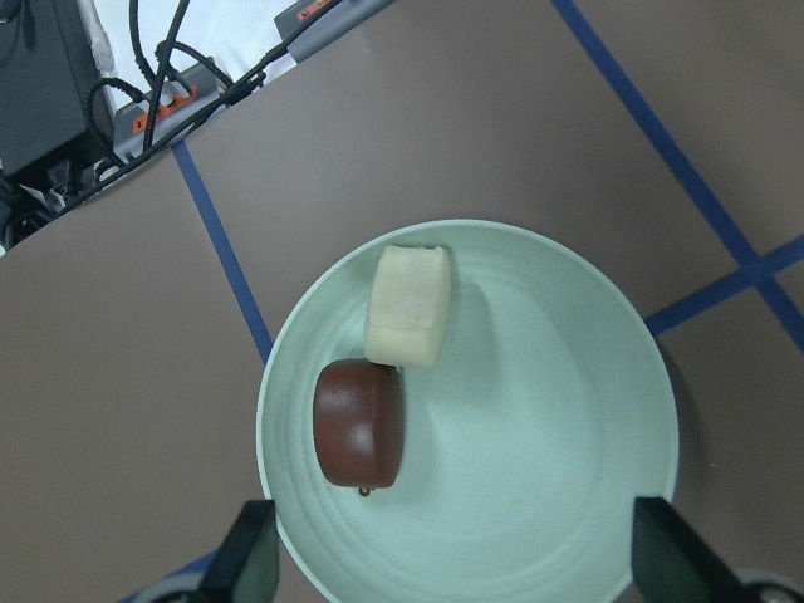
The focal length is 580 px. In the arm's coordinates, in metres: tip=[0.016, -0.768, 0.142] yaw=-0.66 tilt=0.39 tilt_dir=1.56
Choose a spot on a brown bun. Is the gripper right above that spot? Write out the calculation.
Brown bun: at (358, 422)
Going straight down, the gripper lands at: (496, 472)
Gap right in the image ≈ -0.058 m
Gap up in the image ≈ 0.024 m
Image right, in the arm's axes = (cos(yaw), sin(yaw)) = (cos(-0.66), sin(-0.66)) = (0.790, -0.613)
Image up, in the arm's axes = (-sin(yaw), cos(yaw)) = (0.613, 0.790)
Move = gap right × image right + gap up × image up = -0.058 × (0.790, -0.613) + 0.024 × (0.613, 0.790) = (-0.031, 0.055) m
Target = tip + move = (0.016, -0.768) + (-0.031, 0.055) = (-0.015, -0.713) m
Length of the move = √((-0.031)² + 0.055²) = 0.063 m
Lined up (within 0.02 m)? 0.063 ≥ 0.02, so no
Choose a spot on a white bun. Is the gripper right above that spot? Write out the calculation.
White bun: at (410, 304)
Going straight down, the gripper lands at: (496, 472)
Gap right in the image ≈ -0.032 m
Gap up in the image ≈ 0.077 m
Image right, in the arm's axes = (cos(yaw), sin(yaw)) = (cos(-0.66), sin(-0.66)) = (0.790, -0.613)
Image up, in the arm's axes = (-sin(yaw), cos(yaw)) = (0.613, 0.790)
Move = gap right × image right + gap up × image up = -0.032 × (0.790, -0.613) + 0.077 × (0.613, 0.790) = (0.022, 0.080) m
Target = tip + move = (0.016, -0.768) + (0.022, 0.080) = (0.038, -0.688) m
Length of the move = √(0.022² + 0.080²) = 0.083 m
Lined up (within 0.02 m)? 0.083 ≥ 0.02, so no
